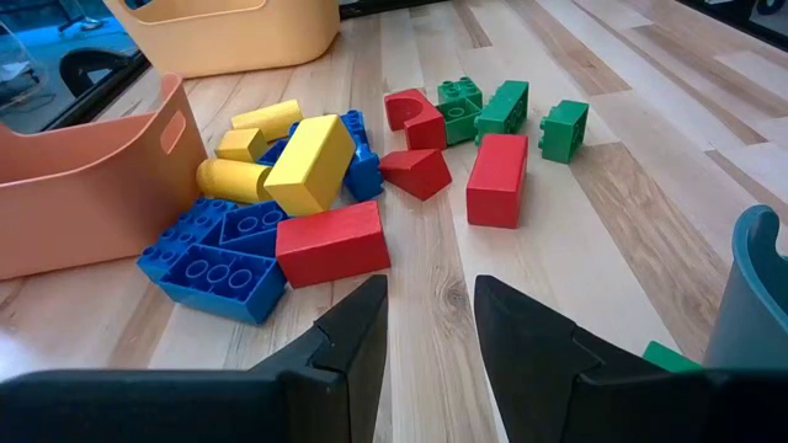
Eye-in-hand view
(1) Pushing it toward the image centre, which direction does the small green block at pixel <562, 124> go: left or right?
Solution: left
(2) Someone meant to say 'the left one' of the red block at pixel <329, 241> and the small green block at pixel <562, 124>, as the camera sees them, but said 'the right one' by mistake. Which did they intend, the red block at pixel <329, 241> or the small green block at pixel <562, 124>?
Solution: the red block
